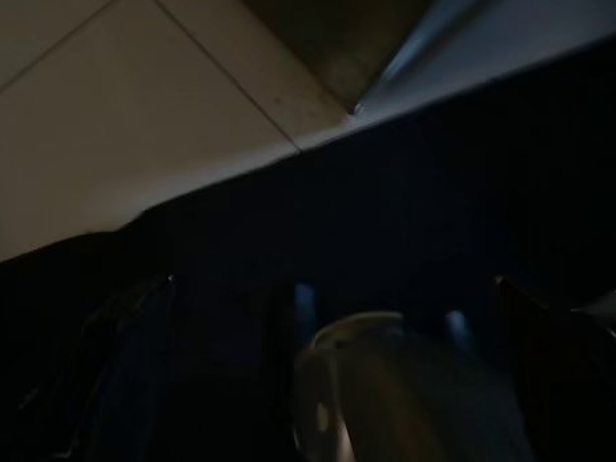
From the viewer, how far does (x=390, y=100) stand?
2.443 feet

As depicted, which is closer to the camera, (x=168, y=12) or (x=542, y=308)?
(x=542, y=308)

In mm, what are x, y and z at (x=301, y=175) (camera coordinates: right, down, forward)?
(-9, -72, 700)

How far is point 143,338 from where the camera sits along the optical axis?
8.7 cm

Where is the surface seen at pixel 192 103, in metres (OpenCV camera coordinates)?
(-0.147, -0.162, 0.686)

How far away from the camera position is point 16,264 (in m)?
0.614

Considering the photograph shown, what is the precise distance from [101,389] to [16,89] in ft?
2.240

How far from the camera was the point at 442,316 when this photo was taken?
0.698 meters

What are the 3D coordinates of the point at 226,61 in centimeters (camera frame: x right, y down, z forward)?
(-10.6, -22.0, 70.3)

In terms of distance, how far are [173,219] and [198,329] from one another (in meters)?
0.137

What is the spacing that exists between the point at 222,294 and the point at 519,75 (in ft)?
1.799

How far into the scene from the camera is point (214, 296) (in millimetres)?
651

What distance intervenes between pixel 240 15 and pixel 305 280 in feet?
1.184

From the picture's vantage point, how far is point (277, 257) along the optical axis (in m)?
0.674

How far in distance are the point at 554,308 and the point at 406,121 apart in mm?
679

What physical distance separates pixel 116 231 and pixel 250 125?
8.38 inches

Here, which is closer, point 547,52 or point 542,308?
point 542,308

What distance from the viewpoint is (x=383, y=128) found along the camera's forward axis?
28.92 inches

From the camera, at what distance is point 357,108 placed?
2.314 feet

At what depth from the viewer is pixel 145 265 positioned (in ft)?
2.104
